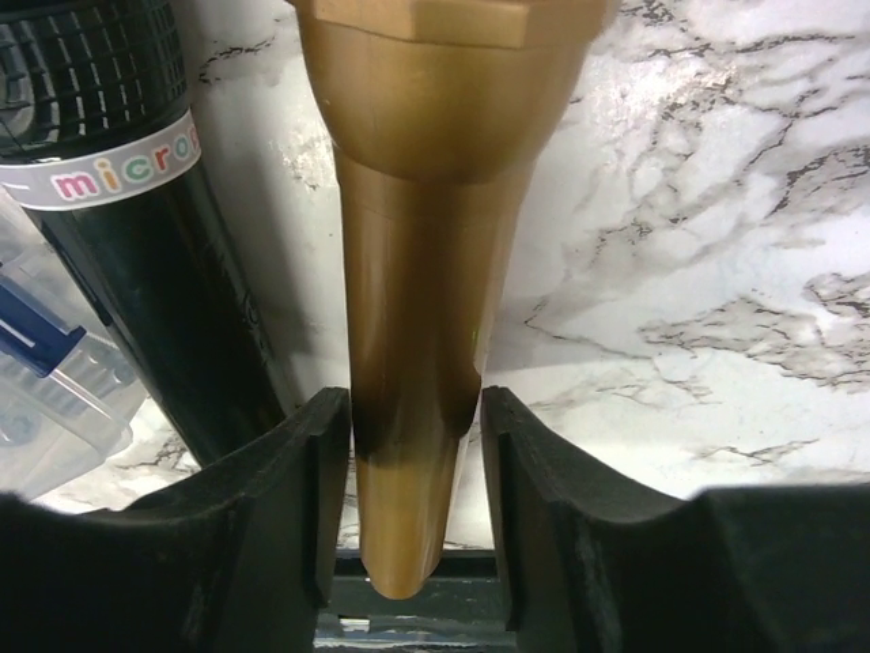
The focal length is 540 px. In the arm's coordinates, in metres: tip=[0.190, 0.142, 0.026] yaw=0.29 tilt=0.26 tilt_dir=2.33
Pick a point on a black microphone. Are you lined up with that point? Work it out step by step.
Black microphone: at (101, 163)
Going straight down, the gripper lands at: (416, 400)
Offset right in the image ≈ -0.045 m
Offset up in the image ≈ 0.075 m
Image right, in the arm's axes = (cos(yaw), sin(yaw)) = (cos(0.29), sin(0.29)) = (0.958, 0.286)
Image up, in the arm's axes = (-sin(yaw), cos(yaw)) = (-0.286, 0.958)
Move = offset right × image right + offset up × image up = -0.045 × (0.958, 0.286) + 0.075 × (-0.286, 0.958) = (-0.065, 0.059) m
Target = tip + move = (0.190, 0.142) + (-0.065, 0.059) = (0.125, 0.201) m
Length of the move = √((-0.065)² + 0.059²) = 0.088 m
Lined up (within 0.02 m)? 0.088 ≥ 0.02, so no
